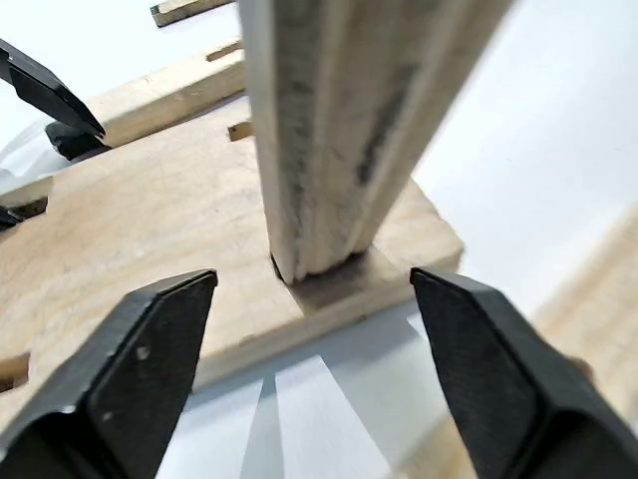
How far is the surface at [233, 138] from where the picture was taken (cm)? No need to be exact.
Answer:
Approximately 17 cm.
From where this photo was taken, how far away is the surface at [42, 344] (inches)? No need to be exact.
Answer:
Approximately 5 in.
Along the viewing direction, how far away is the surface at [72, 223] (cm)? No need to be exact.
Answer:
Approximately 15 cm.
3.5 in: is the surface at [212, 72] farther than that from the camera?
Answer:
Yes.
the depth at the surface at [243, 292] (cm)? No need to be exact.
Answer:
Approximately 12 cm.
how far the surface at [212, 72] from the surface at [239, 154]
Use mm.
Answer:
Approximately 94 mm.
